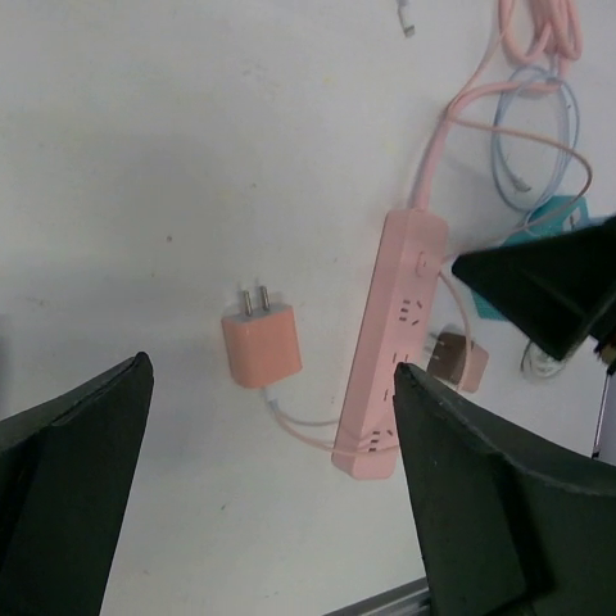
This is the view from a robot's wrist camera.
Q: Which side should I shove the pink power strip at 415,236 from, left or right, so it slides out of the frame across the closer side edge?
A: left
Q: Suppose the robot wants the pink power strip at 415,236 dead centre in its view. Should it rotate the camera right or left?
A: right
